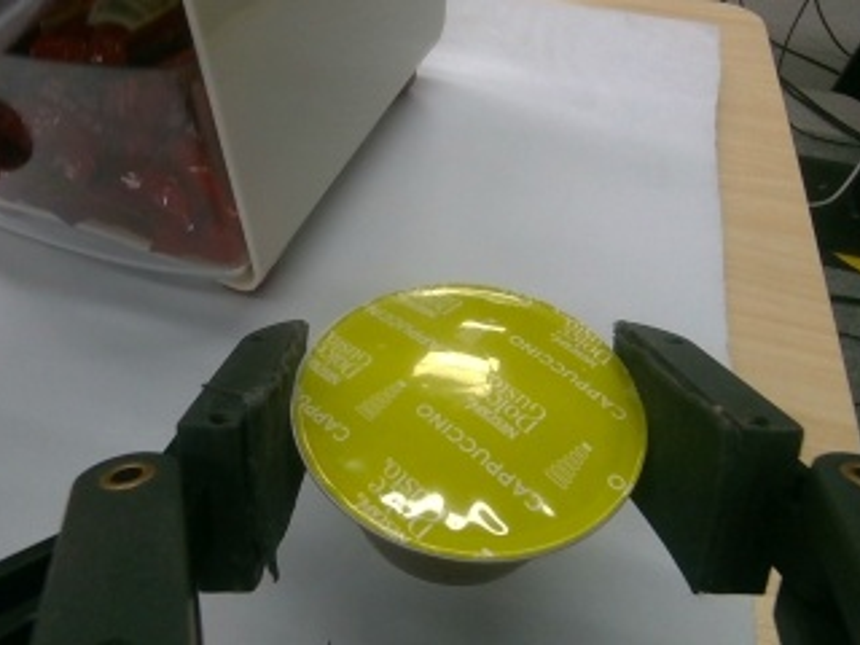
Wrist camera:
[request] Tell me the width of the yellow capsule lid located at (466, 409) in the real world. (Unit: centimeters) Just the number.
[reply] 5
